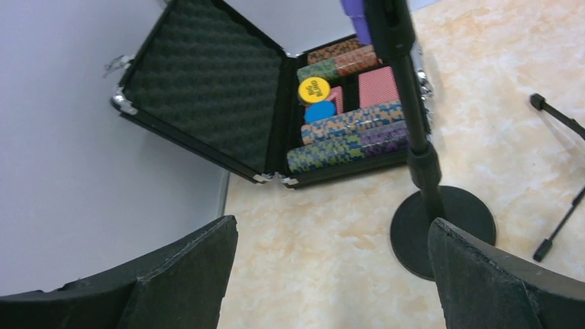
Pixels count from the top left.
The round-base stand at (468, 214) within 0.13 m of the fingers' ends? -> no
